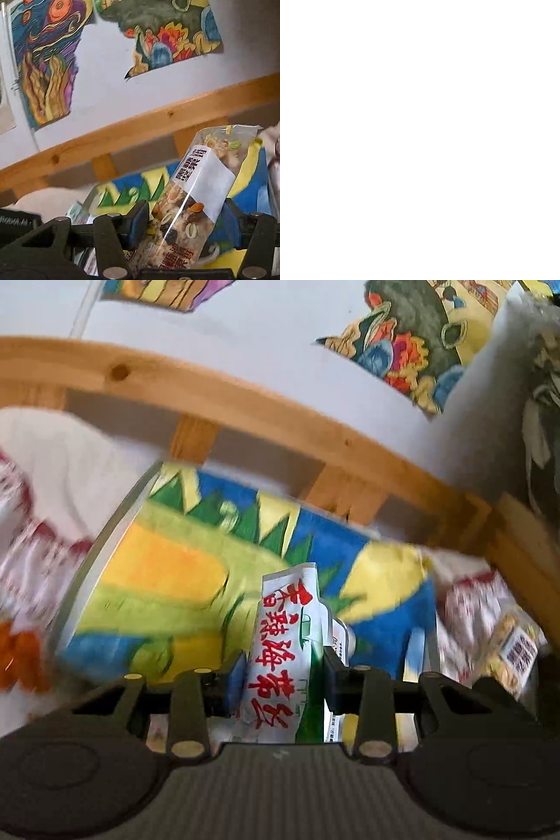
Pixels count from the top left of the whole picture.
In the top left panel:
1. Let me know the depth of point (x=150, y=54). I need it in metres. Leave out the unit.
0.525
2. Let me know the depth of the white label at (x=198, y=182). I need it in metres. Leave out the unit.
0.131
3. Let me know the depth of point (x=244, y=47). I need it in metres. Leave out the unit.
0.483
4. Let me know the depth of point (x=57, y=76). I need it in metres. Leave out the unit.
0.564
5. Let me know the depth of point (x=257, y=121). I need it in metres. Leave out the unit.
0.453
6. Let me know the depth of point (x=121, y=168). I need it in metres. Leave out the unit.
0.517
